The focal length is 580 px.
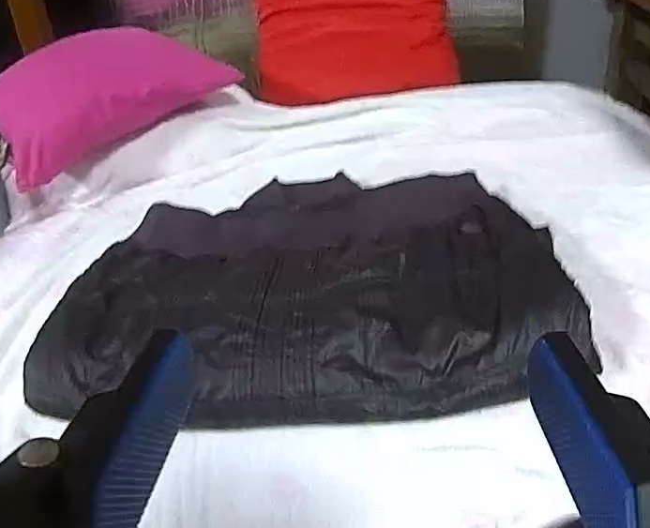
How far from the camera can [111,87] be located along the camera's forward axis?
0.813 meters

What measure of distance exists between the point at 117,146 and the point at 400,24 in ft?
1.929

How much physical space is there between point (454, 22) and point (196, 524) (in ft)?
3.777

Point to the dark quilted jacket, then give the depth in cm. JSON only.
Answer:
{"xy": [318, 302], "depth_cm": 50.5}

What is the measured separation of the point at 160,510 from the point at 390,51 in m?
0.908

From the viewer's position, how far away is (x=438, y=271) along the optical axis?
0.520 m

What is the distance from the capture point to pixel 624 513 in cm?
7.2

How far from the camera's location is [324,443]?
1.521ft

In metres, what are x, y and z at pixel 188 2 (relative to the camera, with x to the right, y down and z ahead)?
(-0.325, -0.595, 1.208)

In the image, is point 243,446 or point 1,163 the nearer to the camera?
point 243,446

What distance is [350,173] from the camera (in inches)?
30.67

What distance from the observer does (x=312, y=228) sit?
0.629m

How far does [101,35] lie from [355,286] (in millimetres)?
727

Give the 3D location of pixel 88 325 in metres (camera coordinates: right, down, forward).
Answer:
(-0.233, 0.066, 0.536)

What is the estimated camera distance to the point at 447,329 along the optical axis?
46.9 centimetres

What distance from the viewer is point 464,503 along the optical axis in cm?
40.7

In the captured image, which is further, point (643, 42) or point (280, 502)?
point (643, 42)

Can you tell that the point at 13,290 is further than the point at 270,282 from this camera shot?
Yes
